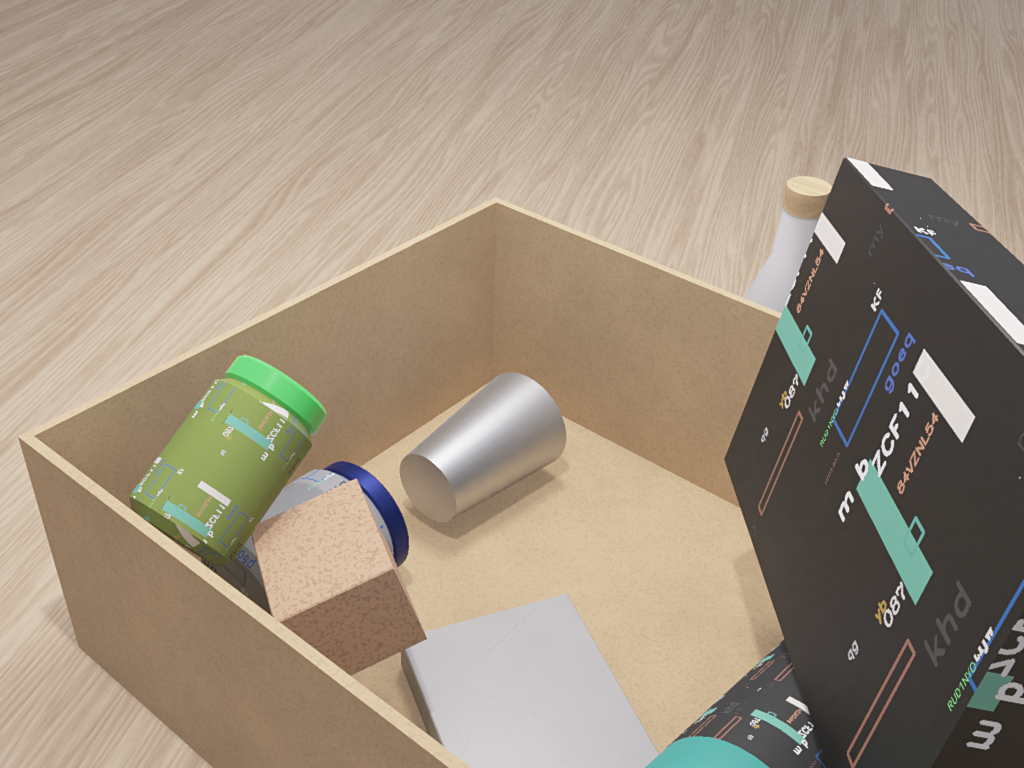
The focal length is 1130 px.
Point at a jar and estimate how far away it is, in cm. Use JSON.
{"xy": [229, 460], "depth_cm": 58.5}
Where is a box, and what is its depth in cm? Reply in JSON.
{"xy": [336, 580], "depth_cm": 57.3}
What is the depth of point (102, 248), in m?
1.131
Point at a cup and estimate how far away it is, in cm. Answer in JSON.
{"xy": [484, 447], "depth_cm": 78.5}
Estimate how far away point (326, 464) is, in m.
0.829
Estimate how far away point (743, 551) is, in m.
0.799
